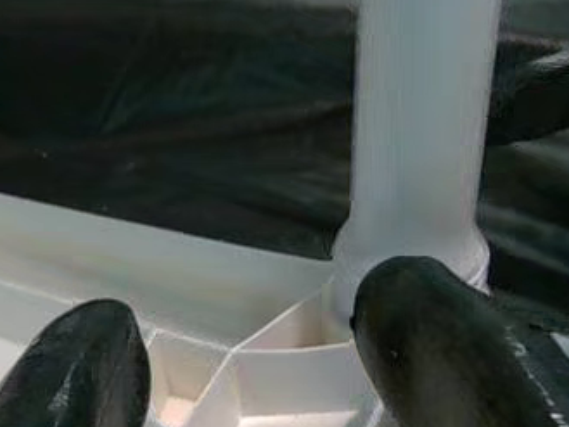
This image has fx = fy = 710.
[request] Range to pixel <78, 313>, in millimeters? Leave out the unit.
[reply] 88
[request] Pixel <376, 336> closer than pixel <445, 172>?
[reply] yes
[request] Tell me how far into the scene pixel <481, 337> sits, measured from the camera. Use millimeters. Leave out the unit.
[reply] 78
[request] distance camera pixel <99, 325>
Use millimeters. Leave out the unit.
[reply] 84
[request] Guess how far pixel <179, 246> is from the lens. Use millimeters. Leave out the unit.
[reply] 276
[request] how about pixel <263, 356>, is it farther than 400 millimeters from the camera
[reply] no
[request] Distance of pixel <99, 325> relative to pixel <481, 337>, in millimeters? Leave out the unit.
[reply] 44
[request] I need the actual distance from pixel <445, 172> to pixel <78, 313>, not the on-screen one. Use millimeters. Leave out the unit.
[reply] 167
